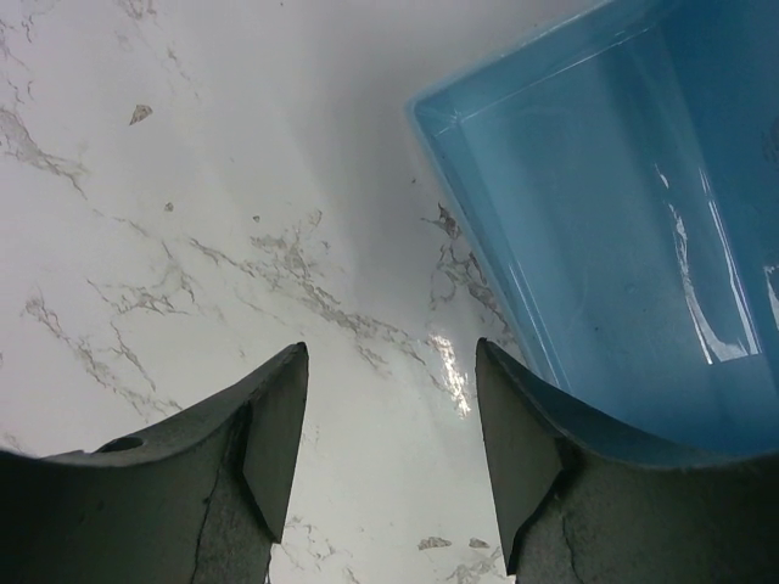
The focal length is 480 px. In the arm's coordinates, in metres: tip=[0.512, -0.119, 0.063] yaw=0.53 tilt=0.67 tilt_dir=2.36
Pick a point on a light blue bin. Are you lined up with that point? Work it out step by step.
Light blue bin: at (604, 155)
Going straight down, the gripper lands at: (415, 313)
Error right in the image ≈ 0.066 m
Error up in the image ≈ 0.061 m
Image right, in the arm's axes = (cos(yaw), sin(yaw)) = (cos(0.53), sin(0.53)) = (0.863, 0.506)
Image up, in the arm's axes = (-sin(yaw), cos(yaw)) = (-0.506, 0.863)
Move = error right × image right + error up × image up = 0.066 × (0.863, 0.506) + 0.061 × (-0.506, 0.863) = (0.026, 0.086) m
Target = tip + move = (0.512, -0.119) + (0.026, 0.086) = (0.538, -0.033) m
Length of the move = √(0.026² + 0.086²) = 0.090 m
Lined up (within 0.02 m)? 0.090 ≥ 0.02, so no
